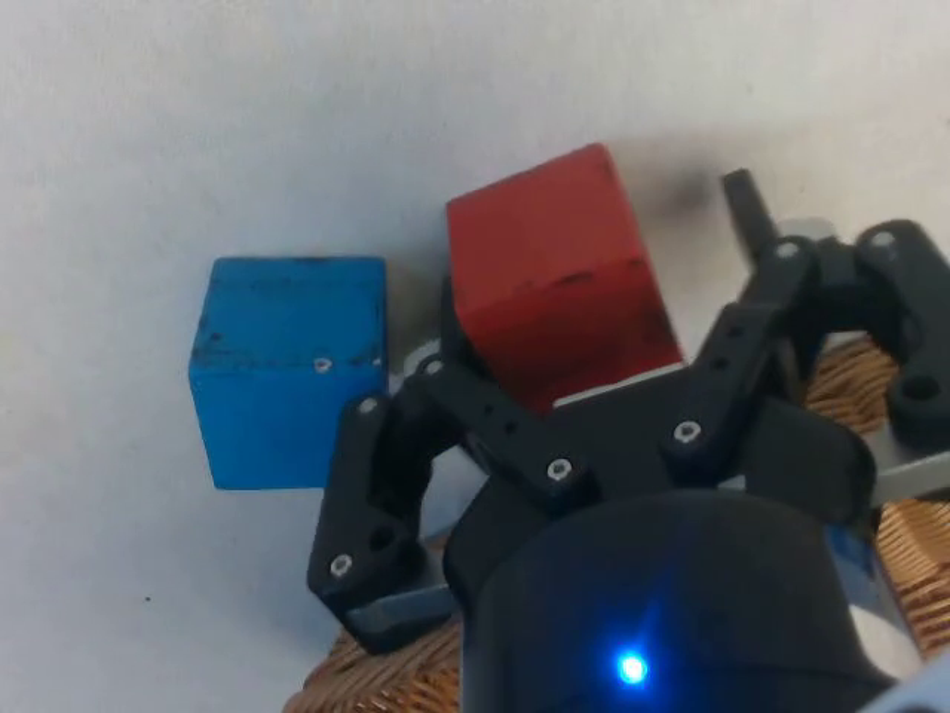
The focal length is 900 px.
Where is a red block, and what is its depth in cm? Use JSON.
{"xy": [558, 303], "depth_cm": 20.6}
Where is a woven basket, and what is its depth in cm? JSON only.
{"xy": [852, 394], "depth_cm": 28.1}
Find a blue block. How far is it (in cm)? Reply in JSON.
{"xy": [291, 330], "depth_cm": 24.2}
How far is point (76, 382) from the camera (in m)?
0.296
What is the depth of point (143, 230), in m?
0.257
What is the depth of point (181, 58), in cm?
22.4
